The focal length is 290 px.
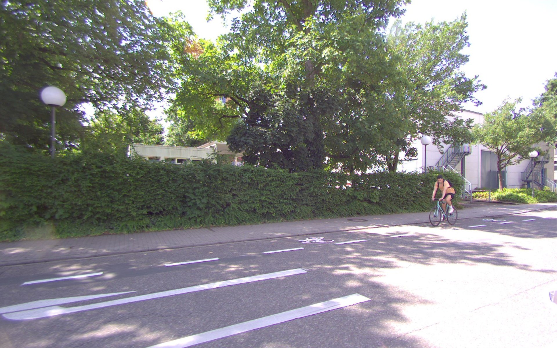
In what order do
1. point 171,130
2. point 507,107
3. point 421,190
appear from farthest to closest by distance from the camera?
1. point 171,130
2. point 507,107
3. point 421,190

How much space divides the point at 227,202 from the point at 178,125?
2972 centimetres

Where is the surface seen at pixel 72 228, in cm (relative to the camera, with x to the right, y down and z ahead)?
(-553, 133, 757)

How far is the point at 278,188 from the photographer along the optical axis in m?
10.6

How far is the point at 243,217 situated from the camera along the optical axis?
9.96 metres

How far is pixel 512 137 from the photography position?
2196cm

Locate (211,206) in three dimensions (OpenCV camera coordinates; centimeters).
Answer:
(-229, 96, 950)

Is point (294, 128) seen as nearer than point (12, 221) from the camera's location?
No

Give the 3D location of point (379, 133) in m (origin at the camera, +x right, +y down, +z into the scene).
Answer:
(4.92, -2.04, 14.26)

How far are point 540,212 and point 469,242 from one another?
1056cm

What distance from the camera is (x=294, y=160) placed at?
12432 millimetres

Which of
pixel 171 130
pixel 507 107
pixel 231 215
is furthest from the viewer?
pixel 171 130

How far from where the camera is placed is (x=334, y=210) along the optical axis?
12.0m

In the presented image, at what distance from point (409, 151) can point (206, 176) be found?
45.5ft

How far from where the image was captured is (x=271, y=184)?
10.5 metres

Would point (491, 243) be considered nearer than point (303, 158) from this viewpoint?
Yes

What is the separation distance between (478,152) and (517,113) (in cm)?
979

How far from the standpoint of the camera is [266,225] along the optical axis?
9.19 meters

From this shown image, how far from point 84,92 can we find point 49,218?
621 centimetres

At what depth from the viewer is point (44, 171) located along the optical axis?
731 cm

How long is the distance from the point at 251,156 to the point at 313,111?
124 inches

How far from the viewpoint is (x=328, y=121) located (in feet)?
48.6

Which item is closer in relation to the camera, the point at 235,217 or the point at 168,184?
the point at 168,184
